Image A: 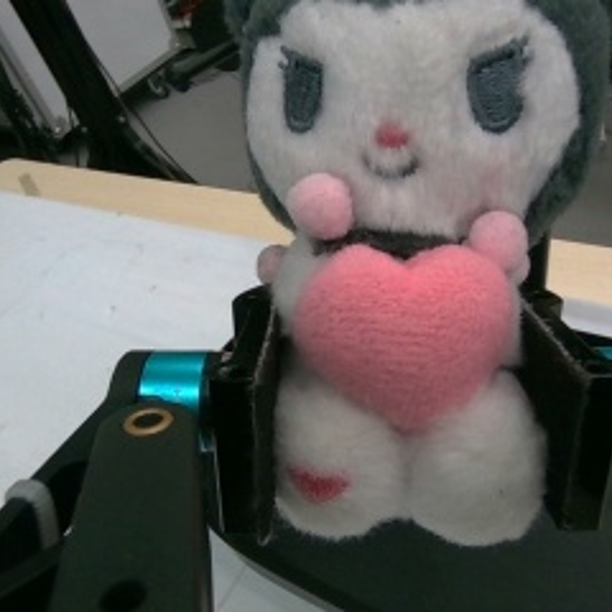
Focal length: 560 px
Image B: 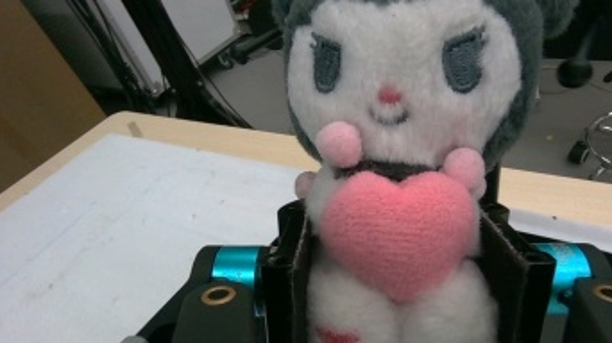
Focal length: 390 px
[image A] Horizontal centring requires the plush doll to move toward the left.
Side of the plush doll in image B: right.
